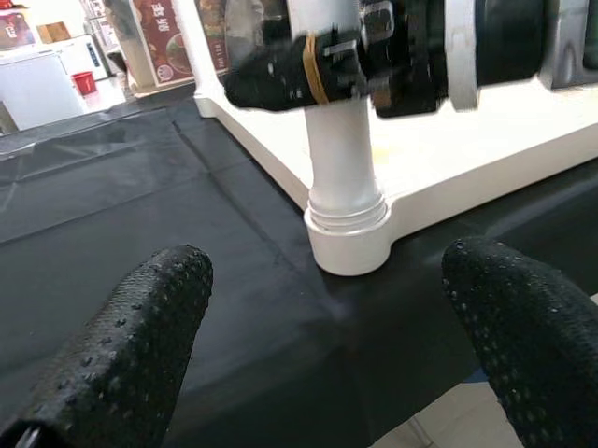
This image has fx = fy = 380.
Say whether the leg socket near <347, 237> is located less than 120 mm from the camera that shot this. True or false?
False.
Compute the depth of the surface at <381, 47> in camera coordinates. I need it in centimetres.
The camera is separated from the surface at <381, 47> by 13.2 cm.
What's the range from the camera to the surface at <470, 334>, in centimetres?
Measured from the camera, the surface at <470, 334> is 8.9 cm away.
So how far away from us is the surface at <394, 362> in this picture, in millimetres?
From the viewpoint of this photo, the surface at <394, 362> is 202 mm away.
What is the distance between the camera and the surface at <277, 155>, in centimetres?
Seen from the camera, the surface at <277, 155> lies at a depth of 32.2 cm.
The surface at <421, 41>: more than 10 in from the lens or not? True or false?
False.
